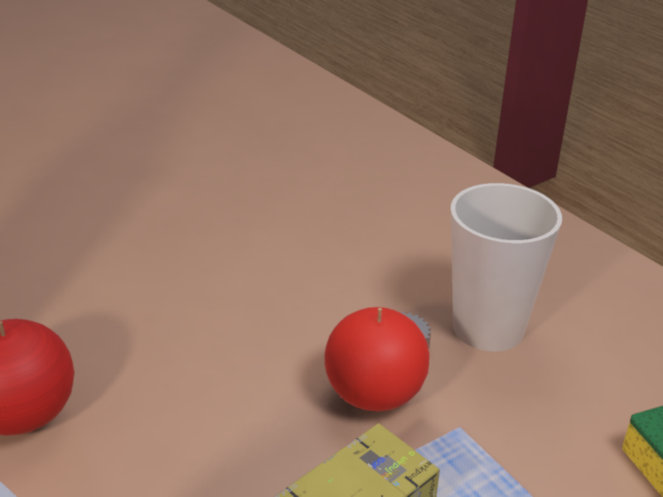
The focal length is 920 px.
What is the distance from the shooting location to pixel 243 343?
68.4 cm

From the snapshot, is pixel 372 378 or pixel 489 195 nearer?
pixel 372 378

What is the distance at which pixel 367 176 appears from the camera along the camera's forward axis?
88.5 cm

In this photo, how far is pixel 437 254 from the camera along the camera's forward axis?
781 mm

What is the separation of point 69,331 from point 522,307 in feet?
1.096

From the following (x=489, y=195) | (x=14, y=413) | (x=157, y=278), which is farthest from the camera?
(x=157, y=278)

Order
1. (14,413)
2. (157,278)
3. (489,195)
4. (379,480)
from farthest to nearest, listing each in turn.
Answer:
(157,278) → (489,195) → (14,413) → (379,480)

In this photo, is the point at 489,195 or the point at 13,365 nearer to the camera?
the point at 13,365

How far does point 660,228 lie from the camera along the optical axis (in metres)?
2.059

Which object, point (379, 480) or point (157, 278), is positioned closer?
point (379, 480)

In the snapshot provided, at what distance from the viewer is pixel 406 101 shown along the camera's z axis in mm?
2558

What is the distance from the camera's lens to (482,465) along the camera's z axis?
590mm

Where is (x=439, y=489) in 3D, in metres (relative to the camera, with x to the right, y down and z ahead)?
(0.067, 0.149, 0.573)

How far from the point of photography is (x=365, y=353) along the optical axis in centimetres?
59.1

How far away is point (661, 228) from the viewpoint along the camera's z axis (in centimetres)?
205.9

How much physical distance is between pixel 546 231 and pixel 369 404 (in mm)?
181

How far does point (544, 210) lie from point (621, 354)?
12.4cm

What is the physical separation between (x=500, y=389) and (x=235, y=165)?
374mm

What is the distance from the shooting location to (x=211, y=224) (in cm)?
81.3

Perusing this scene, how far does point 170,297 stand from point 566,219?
0.359 m

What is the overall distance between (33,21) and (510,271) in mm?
818

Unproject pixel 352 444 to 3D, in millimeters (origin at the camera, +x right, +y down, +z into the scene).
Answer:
(13, 118, 554)

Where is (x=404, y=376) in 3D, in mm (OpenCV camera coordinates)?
(47, 82, 593)
